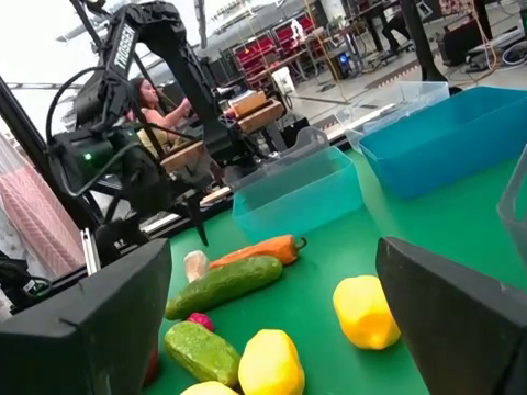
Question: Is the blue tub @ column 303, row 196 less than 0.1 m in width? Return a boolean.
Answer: false

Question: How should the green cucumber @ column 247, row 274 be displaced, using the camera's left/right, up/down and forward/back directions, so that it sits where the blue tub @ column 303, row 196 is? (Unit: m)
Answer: right 0.086 m; up 0.099 m; forward 0.084 m

